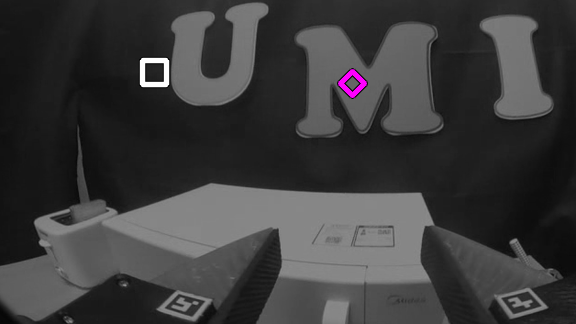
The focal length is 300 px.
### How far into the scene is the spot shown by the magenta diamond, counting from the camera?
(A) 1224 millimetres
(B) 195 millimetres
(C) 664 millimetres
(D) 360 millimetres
C

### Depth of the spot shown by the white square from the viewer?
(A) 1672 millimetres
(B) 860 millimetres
B

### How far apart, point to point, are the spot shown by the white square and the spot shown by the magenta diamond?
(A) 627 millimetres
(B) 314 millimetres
A

